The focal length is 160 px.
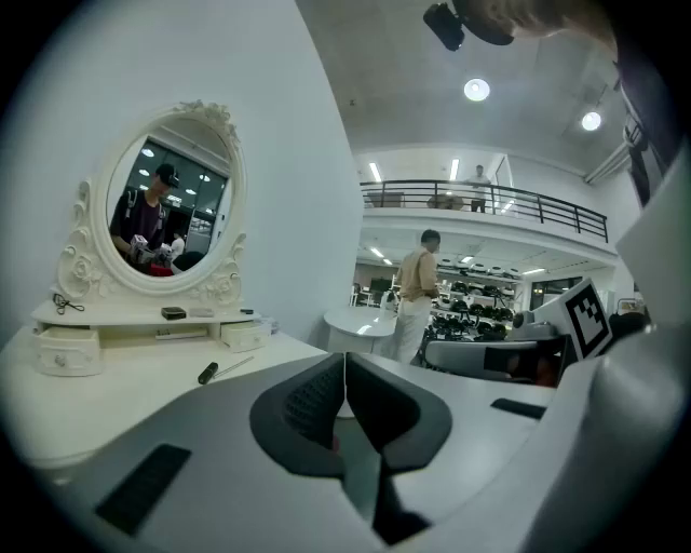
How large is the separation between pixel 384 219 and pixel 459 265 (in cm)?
210.2

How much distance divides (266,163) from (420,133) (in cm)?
492.7

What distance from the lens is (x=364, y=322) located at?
1.279 metres

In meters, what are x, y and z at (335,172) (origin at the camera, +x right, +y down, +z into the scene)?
(-0.085, -0.884, 1.276)

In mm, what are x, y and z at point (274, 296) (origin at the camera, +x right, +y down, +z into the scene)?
(-402, 125, 889)

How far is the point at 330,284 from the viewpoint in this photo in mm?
1493

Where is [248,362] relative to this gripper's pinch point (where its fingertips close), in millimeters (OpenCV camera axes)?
(-298, 211, 308)

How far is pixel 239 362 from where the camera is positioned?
1.313 ft

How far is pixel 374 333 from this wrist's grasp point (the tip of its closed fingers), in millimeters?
1001

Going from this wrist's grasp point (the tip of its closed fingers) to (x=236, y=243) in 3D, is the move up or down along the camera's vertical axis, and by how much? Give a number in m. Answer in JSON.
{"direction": "up", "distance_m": 0.184}

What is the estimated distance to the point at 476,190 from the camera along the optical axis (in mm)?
3363

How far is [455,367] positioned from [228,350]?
0.603 meters

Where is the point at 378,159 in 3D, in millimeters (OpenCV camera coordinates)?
(992, -3448, 4249)

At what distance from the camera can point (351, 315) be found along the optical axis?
1432 mm

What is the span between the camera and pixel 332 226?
1.363 metres

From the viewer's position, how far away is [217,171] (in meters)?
0.491

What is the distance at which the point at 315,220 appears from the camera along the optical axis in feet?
3.753

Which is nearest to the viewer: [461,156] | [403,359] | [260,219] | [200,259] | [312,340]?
[200,259]

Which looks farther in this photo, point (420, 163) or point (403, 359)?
point (420, 163)

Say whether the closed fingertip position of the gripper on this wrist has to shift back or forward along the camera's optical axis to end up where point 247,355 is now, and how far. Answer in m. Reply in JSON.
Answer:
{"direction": "forward", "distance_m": 0.340}

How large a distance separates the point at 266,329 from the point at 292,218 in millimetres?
649

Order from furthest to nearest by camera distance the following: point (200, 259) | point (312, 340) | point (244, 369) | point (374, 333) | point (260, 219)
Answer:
point (312, 340)
point (374, 333)
point (260, 219)
point (200, 259)
point (244, 369)

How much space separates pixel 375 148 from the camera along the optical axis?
402.6 centimetres

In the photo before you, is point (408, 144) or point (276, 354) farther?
point (408, 144)

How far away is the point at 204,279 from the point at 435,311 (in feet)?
13.543

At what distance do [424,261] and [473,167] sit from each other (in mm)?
4511

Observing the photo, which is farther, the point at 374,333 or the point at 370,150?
the point at 370,150
